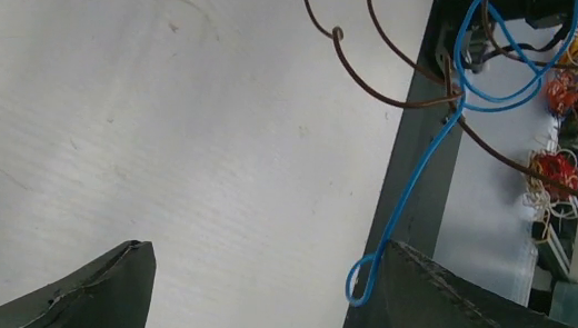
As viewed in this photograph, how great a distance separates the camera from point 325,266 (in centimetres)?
34.7

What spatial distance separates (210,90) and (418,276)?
0.17 metres

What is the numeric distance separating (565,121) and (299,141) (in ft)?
2.43

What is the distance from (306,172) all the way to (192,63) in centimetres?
11.4

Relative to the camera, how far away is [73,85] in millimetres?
201

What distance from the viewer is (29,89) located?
187 mm

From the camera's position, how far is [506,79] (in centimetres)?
65.9

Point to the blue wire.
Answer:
(364, 284)

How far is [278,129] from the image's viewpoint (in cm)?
30.3

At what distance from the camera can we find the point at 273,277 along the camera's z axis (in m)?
0.30

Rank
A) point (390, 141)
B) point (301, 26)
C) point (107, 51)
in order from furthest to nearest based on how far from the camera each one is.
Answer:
point (390, 141), point (301, 26), point (107, 51)

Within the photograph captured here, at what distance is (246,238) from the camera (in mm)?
283

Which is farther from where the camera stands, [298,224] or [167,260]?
[298,224]

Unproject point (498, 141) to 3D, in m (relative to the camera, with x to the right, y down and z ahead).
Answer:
(0.277, -0.029, 0.650)

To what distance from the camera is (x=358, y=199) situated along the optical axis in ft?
1.24

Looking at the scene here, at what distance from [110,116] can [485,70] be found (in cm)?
50.1

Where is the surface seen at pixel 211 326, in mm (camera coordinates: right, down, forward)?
(-43, 91, 263)

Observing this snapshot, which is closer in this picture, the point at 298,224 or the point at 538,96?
the point at 298,224
